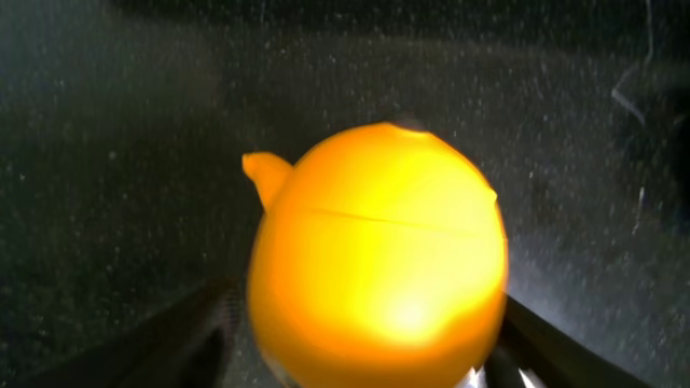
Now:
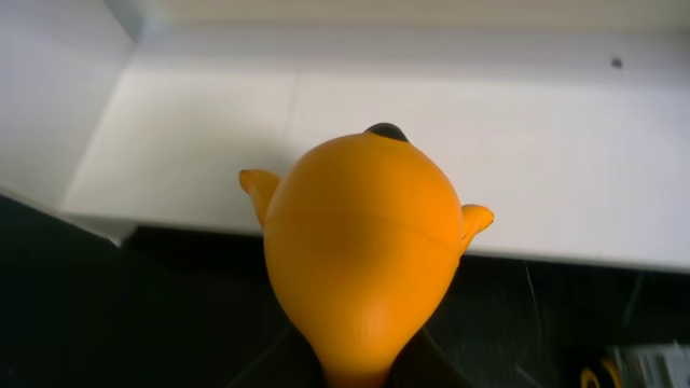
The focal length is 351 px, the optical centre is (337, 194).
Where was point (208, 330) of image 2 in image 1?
[177, 41]
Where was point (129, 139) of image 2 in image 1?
out of view
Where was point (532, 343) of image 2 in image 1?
[636, 46]
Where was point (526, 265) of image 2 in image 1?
out of view
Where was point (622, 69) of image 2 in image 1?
out of view
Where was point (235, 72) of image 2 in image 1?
out of view
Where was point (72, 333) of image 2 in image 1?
out of view
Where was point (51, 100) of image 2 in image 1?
out of view
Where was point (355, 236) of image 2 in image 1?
moved
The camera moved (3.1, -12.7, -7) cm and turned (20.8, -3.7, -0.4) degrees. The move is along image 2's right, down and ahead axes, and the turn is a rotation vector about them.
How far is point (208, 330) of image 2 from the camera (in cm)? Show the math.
In image 1: (177, 41)
Lens distortion: small
Corrected for the turn = (177, 41) rotated by (-20.8, 3.7, 0.4) degrees = (216, 178)
Parallax in y = 178 − 330 = -152 px
Pixels from centre = 178 − 194 = -16 px
Depth = (focal length × move down − pixels from centre × move ahead) / parallax = (351 × (-12.7) − (-16) × (-7)) / (-152) = (-4457.7 − 112) / (-152) = -4569.7 / (-152) = 30.1 cm
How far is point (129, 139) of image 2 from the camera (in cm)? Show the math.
In image 1: out of view, so can't triangulate
Depth ≈ 27.2 cm
